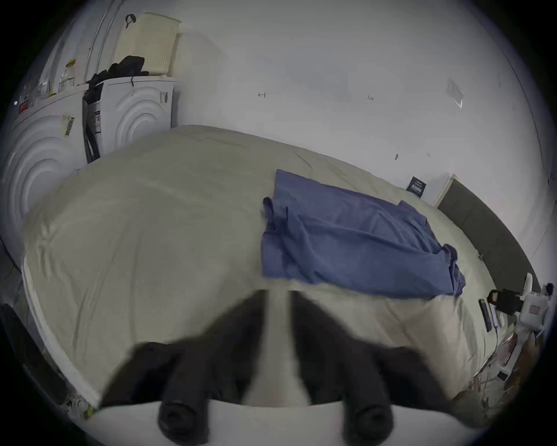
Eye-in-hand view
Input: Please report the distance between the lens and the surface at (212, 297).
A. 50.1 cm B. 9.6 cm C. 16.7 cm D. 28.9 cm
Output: C
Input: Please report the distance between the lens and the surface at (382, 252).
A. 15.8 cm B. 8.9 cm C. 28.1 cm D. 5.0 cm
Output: C
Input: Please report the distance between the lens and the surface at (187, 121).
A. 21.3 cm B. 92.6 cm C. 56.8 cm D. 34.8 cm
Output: B
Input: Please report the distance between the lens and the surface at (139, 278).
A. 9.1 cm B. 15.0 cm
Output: B
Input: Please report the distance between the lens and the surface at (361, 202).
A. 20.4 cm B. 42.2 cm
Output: B
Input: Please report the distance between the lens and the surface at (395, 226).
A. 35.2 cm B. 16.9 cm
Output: A
